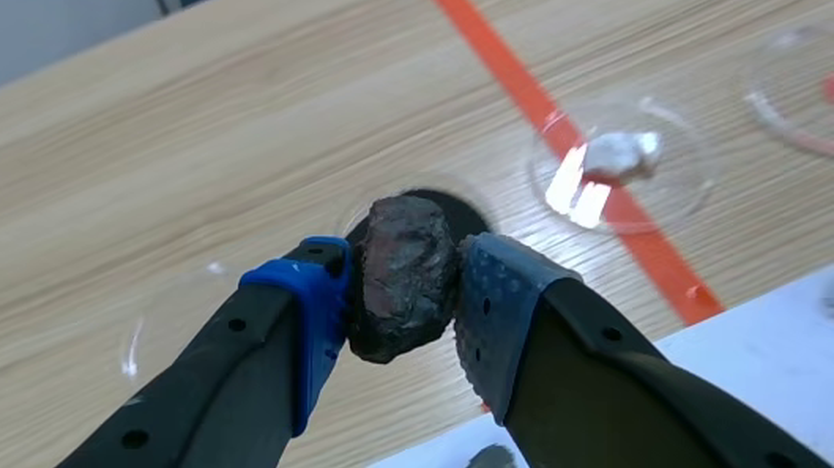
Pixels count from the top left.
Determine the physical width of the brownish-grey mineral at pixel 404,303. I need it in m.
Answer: ~0.020 metres
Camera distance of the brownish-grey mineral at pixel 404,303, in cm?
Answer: ~12.2 centimetres
